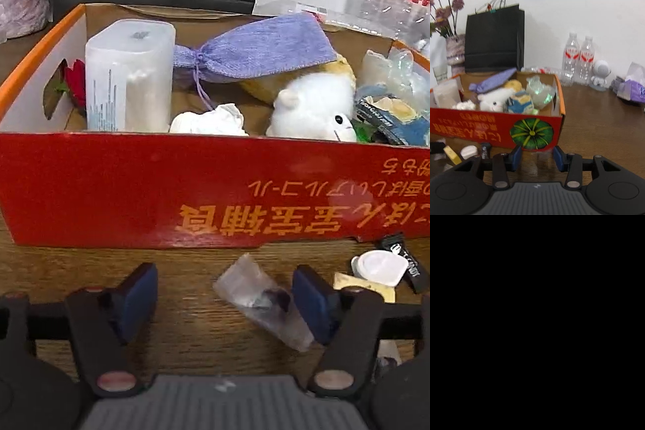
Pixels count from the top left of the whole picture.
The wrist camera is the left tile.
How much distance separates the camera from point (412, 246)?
211 mm

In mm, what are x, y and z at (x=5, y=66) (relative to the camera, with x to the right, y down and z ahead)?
(-240, -162, 347)

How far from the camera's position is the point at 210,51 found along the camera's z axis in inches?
11.41

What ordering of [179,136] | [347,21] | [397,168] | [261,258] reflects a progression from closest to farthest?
[179,136], [397,168], [261,258], [347,21]

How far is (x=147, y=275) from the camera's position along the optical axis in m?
0.13

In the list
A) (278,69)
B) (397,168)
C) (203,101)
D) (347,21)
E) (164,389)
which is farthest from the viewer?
(347,21)

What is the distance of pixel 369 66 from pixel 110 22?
9.52 inches

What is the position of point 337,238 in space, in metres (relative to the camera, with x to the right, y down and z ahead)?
(0.072, 0.014, 0.210)

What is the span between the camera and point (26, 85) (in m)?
0.17

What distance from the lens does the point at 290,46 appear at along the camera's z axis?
278 millimetres

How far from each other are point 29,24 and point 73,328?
0.50 metres

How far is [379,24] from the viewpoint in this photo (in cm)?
49.1

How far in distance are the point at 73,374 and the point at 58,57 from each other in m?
0.21

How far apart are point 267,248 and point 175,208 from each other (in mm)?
60

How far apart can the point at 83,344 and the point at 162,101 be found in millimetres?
162

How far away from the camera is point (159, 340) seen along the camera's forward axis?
6.03 inches

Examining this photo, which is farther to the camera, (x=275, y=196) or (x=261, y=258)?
(x=261, y=258)

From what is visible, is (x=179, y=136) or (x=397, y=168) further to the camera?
(x=397, y=168)

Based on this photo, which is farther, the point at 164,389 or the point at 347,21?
the point at 347,21

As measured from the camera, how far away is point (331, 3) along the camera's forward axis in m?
0.51

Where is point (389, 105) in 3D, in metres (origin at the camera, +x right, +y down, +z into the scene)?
(0.138, -0.085, 0.263)

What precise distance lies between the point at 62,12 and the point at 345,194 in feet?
1.36

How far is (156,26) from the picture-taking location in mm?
207
